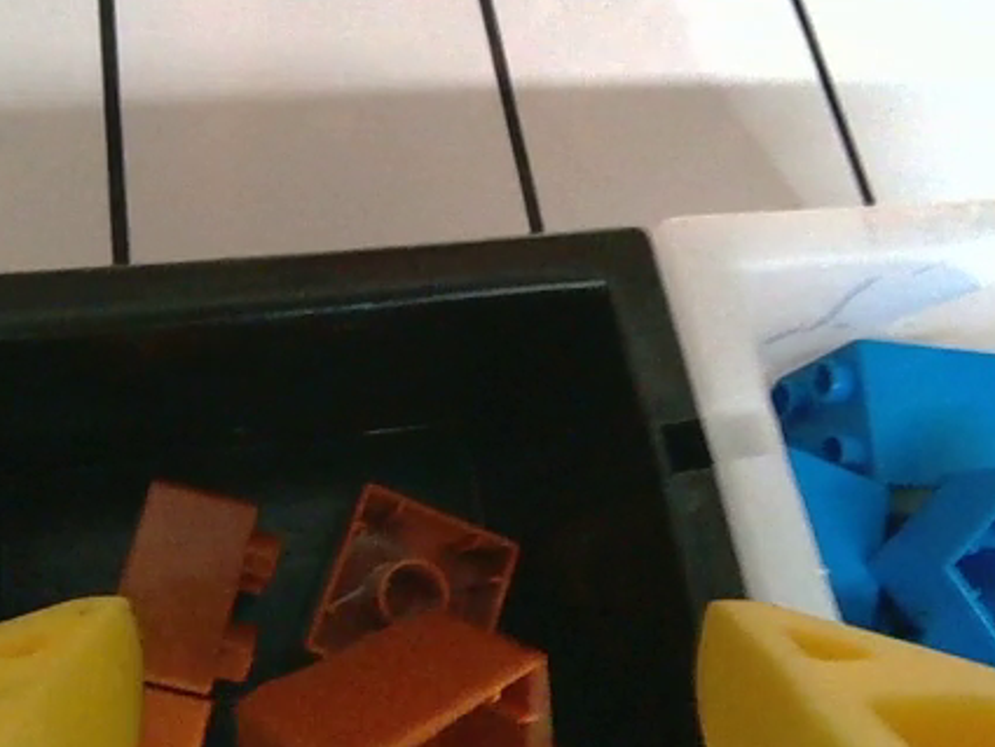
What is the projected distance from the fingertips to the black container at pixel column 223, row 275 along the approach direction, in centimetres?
~4.7cm

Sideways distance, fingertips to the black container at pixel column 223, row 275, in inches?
1.0in left

